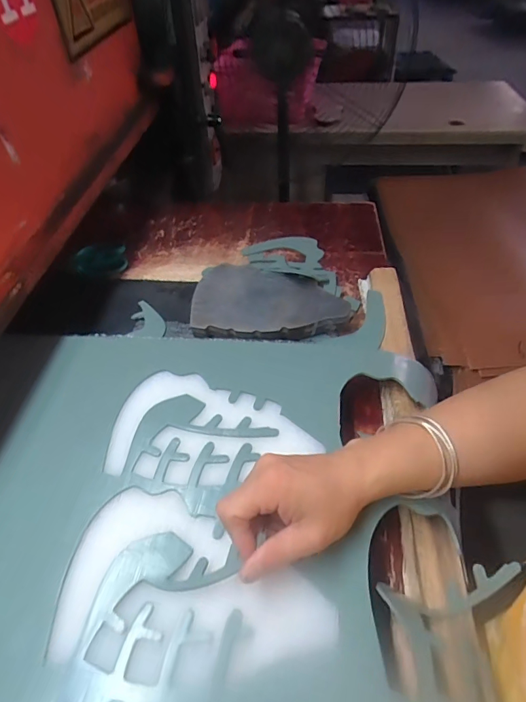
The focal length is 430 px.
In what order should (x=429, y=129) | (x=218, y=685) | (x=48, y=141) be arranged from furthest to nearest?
(x=429, y=129) → (x=48, y=141) → (x=218, y=685)

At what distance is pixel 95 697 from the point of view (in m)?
0.253

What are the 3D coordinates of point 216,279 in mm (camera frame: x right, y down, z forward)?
(-62, -94, 567)

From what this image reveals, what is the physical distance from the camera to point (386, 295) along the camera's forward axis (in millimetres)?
560

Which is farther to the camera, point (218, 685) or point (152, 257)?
point (152, 257)

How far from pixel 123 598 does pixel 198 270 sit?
451mm

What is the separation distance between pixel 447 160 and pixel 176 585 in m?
1.913

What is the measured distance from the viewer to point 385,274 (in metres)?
0.590

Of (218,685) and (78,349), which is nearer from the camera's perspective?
(218,685)

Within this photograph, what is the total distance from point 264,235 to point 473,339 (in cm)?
76.9

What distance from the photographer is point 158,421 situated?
0.395 meters

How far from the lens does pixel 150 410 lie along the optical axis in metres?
0.405

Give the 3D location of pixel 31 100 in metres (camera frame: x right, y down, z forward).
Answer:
(-0.256, -0.277, 0.472)

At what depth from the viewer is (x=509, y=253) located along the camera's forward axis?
133.3cm

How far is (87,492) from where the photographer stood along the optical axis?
0.347m

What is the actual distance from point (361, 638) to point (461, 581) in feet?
0.325

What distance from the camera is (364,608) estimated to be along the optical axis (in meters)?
0.280

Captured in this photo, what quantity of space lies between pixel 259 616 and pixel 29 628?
15.2 cm

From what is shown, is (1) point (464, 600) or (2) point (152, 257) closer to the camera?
(1) point (464, 600)

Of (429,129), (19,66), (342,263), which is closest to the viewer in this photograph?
(19,66)

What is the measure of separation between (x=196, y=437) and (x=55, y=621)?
162 mm

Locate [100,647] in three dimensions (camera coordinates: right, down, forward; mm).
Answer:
(-104, 189, 272)

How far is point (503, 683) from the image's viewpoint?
0.303m
